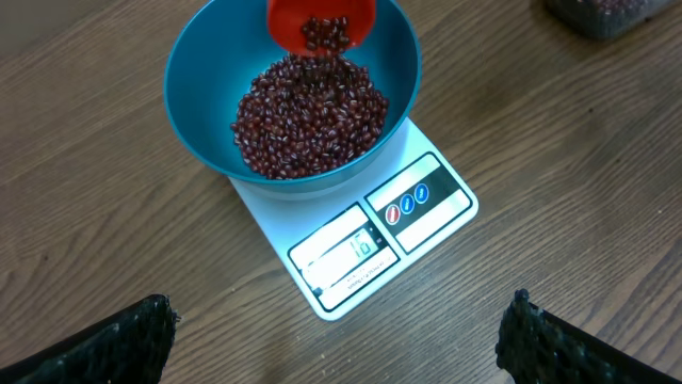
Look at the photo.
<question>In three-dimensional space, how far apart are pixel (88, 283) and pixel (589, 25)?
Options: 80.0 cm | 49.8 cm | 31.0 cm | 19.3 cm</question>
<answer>49.8 cm</answer>
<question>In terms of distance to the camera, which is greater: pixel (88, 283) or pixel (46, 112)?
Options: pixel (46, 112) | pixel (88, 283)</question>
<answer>pixel (46, 112)</answer>
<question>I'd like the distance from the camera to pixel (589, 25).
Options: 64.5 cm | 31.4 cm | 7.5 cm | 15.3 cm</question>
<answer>31.4 cm</answer>
